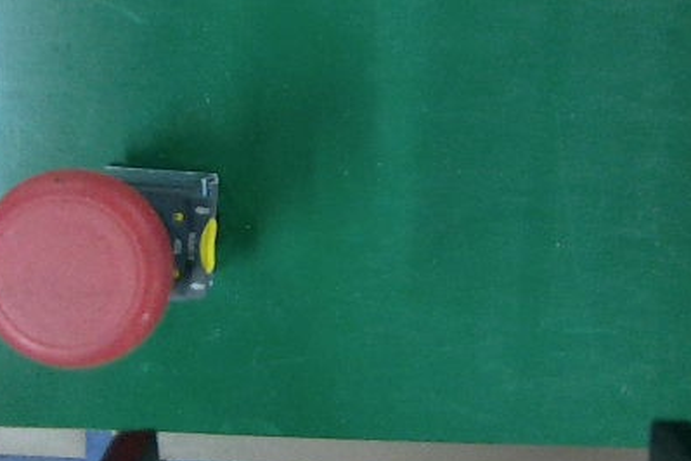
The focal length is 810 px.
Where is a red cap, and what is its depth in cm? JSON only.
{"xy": [71, 253], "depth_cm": 15.7}
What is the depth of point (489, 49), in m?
0.220
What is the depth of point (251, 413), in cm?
22.7
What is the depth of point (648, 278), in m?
0.224
